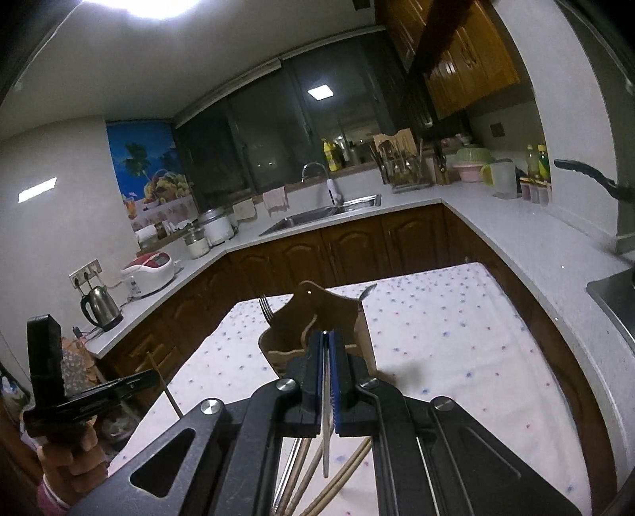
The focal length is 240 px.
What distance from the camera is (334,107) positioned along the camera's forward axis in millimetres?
1662

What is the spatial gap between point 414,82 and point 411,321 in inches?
75.38

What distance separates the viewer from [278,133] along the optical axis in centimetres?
185.9

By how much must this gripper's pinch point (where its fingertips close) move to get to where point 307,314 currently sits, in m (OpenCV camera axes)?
(-0.025, 0.026, 0.233)

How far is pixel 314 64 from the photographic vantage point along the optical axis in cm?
150.5

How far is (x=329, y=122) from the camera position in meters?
1.722

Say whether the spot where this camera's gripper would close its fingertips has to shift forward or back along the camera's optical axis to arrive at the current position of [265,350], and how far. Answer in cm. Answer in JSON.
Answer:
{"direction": "forward", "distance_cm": 20.5}

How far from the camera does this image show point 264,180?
6.779 ft

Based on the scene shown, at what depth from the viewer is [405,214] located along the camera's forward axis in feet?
4.060

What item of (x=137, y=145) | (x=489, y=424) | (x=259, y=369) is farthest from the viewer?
(x=137, y=145)

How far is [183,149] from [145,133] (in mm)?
505

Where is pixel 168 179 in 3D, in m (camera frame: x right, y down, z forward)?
(-1.487, -0.896, 1.879)

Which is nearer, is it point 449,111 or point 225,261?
point 449,111

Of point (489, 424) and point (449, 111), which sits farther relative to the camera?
point (449, 111)

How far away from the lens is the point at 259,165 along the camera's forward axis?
2.018 metres

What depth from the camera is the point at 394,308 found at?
1.738 ft

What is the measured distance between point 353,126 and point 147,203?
1843 millimetres

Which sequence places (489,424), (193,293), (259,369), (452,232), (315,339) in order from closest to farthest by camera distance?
(315,339) → (489,424) → (259,369) → (452,232) → (193,293)

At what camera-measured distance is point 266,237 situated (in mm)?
1493

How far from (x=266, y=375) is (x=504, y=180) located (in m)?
1.145

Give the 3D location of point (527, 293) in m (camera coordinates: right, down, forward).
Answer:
(0.426, 0.044, 0.376)

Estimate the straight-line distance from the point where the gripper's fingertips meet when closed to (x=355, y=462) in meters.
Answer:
0.239

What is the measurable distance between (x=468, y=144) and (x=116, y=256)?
263.7 cm

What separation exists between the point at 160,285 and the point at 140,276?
13.1 centimetres

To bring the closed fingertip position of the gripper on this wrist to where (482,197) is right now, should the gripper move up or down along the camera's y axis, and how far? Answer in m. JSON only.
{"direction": "up", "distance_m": 0.387}

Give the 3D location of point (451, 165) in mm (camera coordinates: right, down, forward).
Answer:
(863, -724, 1375)
